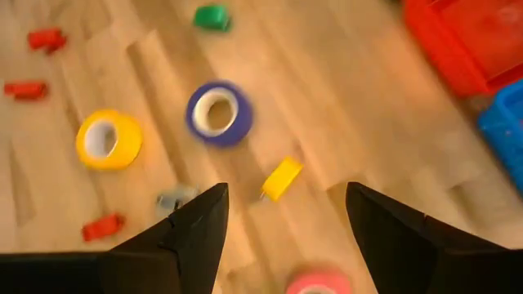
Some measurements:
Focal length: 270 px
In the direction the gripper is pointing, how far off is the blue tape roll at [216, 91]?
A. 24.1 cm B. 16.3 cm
B
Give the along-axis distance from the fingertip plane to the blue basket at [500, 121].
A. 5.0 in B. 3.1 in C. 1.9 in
B
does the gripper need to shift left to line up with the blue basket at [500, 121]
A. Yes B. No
B
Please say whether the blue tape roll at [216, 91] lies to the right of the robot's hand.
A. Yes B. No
B
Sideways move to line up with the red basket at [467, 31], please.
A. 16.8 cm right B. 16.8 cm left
A
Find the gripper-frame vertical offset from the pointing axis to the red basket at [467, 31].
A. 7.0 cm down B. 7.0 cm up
B
